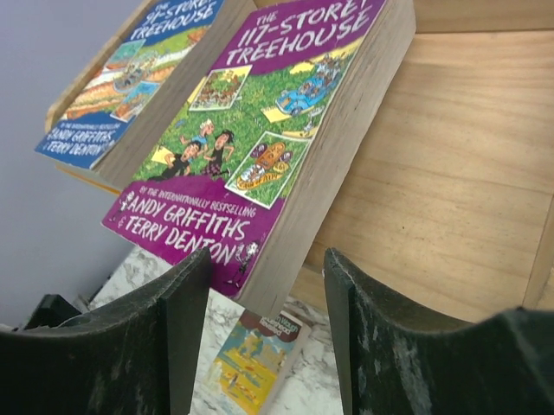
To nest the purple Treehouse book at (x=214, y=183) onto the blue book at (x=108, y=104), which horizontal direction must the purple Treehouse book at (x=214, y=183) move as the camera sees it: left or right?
Left.
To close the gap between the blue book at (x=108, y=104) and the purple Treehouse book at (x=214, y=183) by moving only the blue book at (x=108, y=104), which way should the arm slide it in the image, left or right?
Right.
